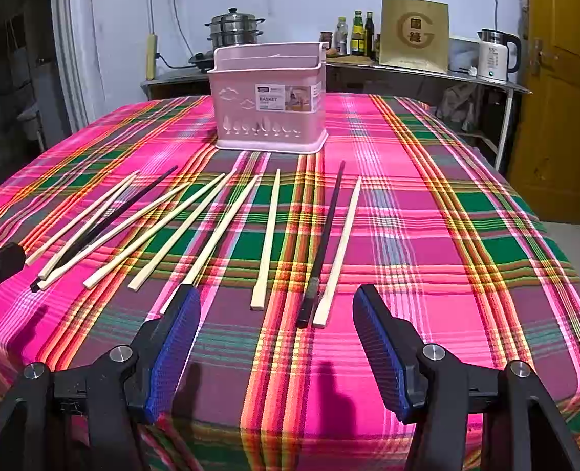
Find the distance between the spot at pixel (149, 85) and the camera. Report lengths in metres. 1.29
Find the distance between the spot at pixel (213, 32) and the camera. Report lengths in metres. 1.27
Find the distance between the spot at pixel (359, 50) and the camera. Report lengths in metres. 1.42
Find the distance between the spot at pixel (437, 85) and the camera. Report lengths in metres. 1.39
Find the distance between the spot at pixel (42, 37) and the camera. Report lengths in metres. 1.62
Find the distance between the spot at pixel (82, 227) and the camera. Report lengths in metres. 0.27
